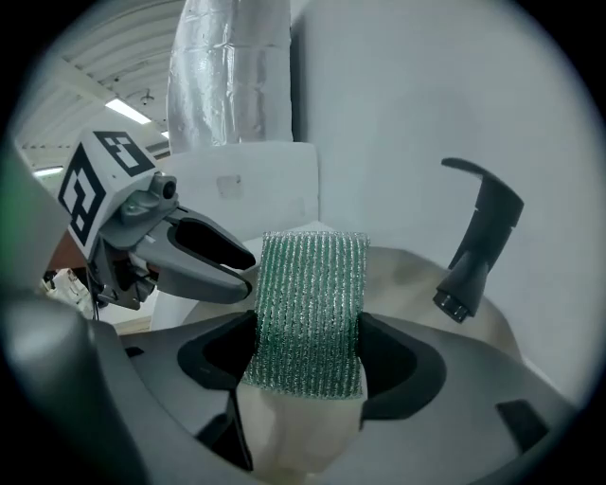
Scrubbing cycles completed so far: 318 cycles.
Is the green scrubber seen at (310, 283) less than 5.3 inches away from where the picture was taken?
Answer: yes
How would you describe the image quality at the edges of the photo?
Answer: Dark, rounded vignetting at the corners.
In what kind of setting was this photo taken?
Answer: Indoors, beside plain white walls.
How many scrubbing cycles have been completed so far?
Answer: A total of 318 scrubbing cycles have been completed so far.
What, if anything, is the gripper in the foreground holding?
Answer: The gripper is holding a green and silver ribbed scrubbing pad.
